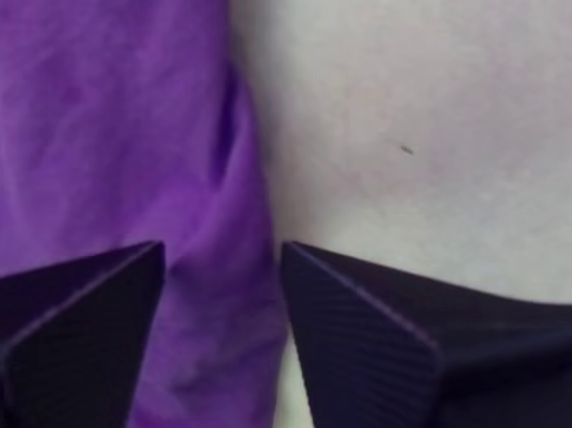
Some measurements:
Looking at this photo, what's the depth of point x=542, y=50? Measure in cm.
10.6 centimeters
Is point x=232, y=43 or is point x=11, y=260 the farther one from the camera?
point x=11, y=260
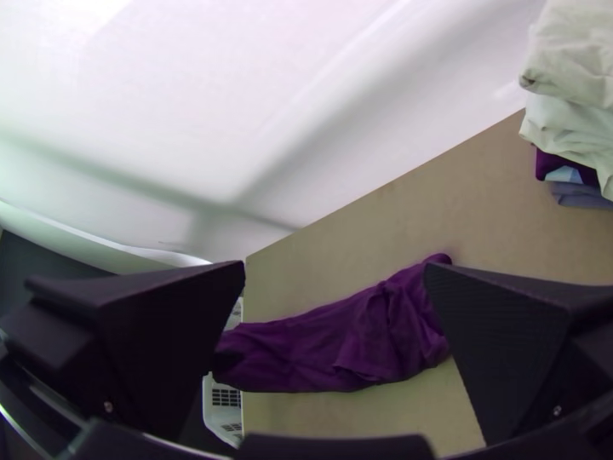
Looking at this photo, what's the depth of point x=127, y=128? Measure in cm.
50.5 centimeters
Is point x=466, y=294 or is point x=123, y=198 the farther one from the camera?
point x=123, y=198
